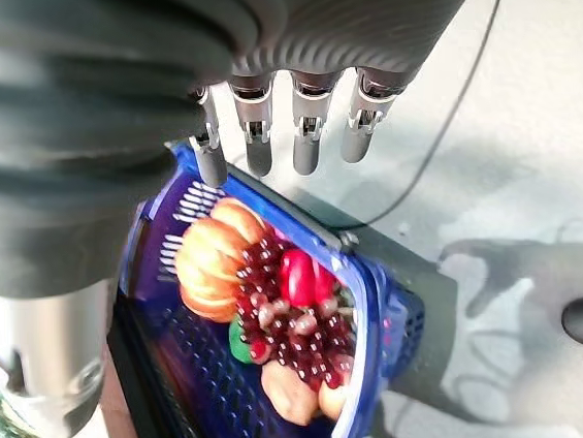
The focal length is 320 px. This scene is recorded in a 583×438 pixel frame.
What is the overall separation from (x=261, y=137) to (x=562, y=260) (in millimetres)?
539

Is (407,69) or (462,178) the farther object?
(462,178)

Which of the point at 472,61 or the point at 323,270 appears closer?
the point at 323,270

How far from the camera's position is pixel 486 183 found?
57.8cm

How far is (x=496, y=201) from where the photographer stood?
562 millimetres

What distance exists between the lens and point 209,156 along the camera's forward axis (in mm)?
146

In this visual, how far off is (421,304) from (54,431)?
0.49m

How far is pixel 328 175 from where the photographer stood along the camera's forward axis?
76.7cm

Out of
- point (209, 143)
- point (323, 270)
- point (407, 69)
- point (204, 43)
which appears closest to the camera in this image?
point (204, 43)

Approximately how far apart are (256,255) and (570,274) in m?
0.45

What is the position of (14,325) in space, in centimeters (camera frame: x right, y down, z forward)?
(-4.7, 1.8, 5.3)

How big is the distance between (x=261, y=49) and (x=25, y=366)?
0.264 feet

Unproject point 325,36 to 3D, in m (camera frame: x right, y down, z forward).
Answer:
(0.007, -0.040, 0.077)

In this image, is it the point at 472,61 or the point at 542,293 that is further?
the point at 472,61

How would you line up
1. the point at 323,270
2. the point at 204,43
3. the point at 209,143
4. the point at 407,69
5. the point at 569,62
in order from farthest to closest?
the point at 569,62
the point at 323,270
the point at 209,143
the point at 407,69
the point at 204,43

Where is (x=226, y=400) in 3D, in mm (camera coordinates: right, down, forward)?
(-90, 251, 433)

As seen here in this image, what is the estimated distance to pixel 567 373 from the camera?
461mm

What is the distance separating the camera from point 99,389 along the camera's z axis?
7.3 cm

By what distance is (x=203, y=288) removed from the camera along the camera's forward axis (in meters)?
0.48

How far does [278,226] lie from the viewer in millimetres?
344

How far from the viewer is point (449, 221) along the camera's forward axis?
59.5 centimetres

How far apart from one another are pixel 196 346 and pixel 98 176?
0.52m

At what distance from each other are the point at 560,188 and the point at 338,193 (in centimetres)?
37.1
